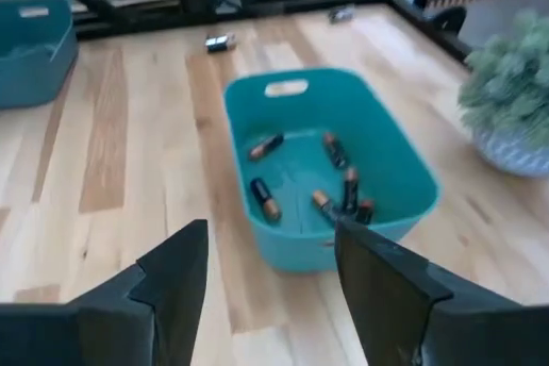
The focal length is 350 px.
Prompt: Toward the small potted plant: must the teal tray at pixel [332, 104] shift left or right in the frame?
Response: right

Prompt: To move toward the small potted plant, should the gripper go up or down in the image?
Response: up

